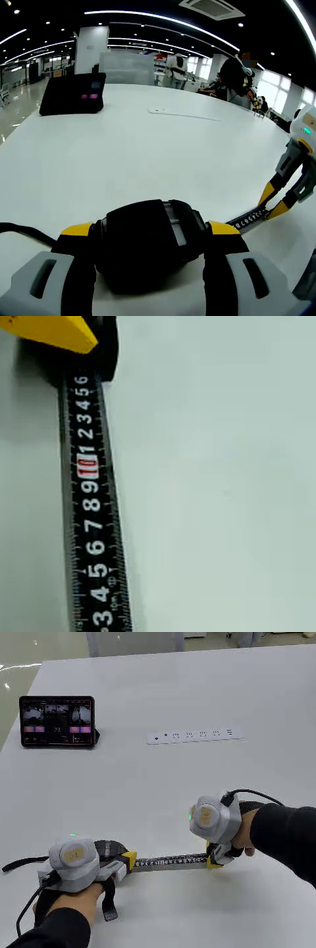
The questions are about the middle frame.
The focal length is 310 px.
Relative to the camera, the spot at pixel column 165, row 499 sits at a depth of 0.150 meters.
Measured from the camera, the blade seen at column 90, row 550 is 0.117 meters away.
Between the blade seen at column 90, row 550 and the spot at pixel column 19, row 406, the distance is 0.101 meters.
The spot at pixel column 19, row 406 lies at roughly 0.165 meters from the camera.
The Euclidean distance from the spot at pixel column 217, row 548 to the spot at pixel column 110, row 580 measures 0.056 meters.
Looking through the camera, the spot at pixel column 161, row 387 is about 0.181 meters away.
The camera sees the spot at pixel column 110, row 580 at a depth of 0.113 meters.
